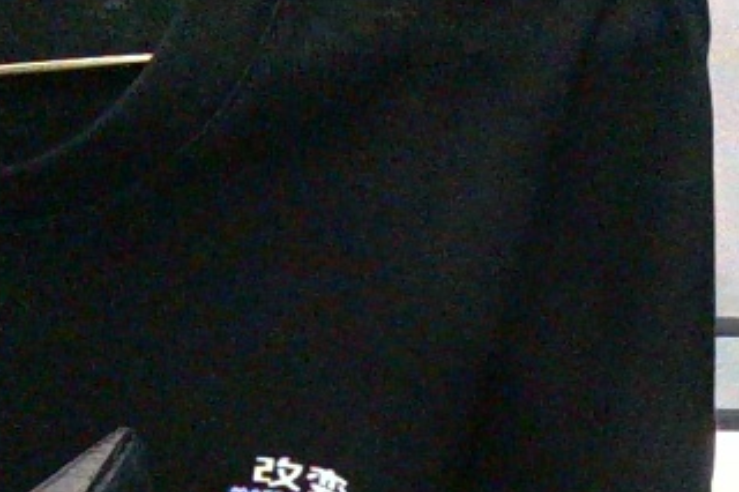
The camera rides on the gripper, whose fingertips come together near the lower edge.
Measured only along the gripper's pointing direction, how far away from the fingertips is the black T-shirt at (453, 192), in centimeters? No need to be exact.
~15 cm
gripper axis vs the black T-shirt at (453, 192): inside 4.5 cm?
Yes
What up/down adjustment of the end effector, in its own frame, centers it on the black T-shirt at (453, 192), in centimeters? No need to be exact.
Down by 3 cm
